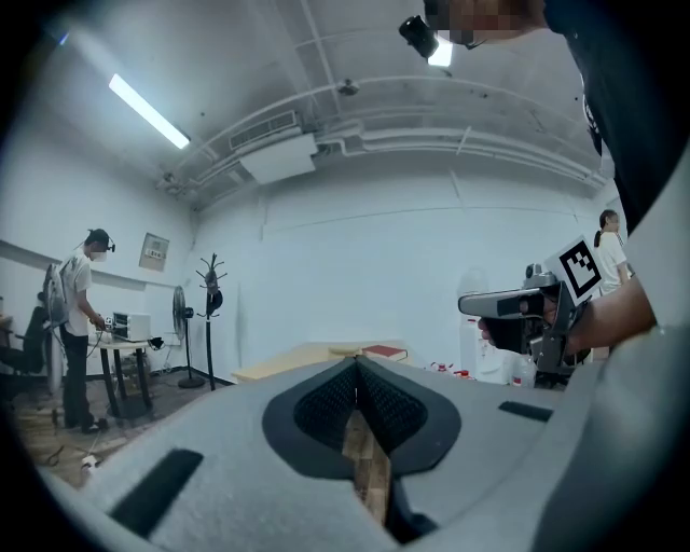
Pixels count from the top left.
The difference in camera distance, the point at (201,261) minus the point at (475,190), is 0.65 m.
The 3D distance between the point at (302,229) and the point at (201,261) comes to 2.03 m.
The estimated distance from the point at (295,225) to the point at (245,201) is 1.22 m.
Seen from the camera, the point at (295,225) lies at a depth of 1.96 m.
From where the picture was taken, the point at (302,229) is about 1.93 m away.
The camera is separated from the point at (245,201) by 2.27 m.
